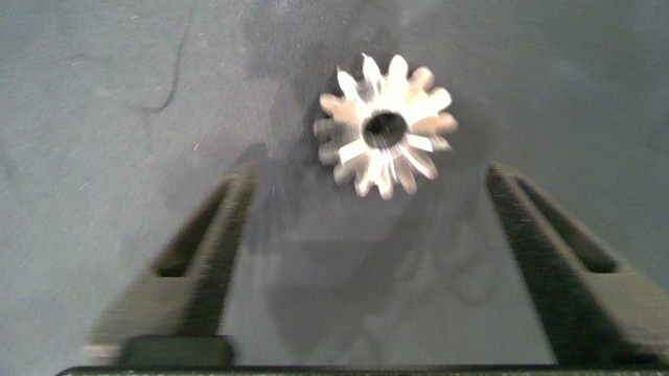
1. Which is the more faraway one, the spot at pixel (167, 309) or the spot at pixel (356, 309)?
The spot at pixel (356, 309)
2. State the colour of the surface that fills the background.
The surface is dark grey.
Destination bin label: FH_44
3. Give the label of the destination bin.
The label is FH_44.
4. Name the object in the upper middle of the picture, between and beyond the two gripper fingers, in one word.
Gear
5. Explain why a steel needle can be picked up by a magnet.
Steel contains iron, which is attracted to magnets.
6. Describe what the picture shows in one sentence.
A small, shiny toothed metal gear with a hole in its centre lies on a dark grey surface in front of the two open fingers of a gripper.
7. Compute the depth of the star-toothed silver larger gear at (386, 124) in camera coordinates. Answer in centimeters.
12.5 cm
